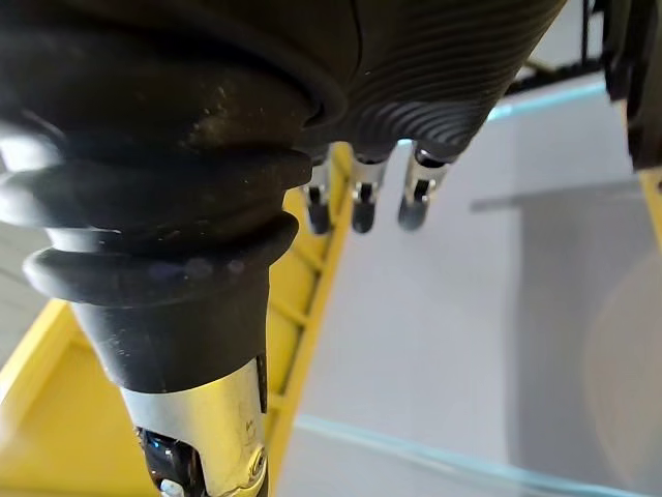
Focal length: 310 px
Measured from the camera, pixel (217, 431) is 0.086 m away.
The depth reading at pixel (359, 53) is 0.065 m.
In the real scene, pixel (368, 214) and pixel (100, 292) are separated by 0.159 m, point to point.
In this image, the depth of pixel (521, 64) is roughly 0.082 m.
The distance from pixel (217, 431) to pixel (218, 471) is 0.016 m.
